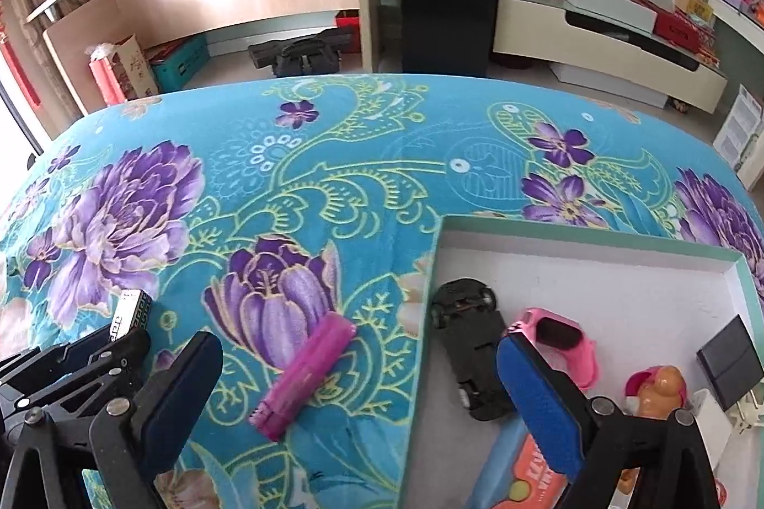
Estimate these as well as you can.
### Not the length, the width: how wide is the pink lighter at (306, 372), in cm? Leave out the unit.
2.1

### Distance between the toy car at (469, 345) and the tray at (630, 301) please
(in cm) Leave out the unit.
13.2

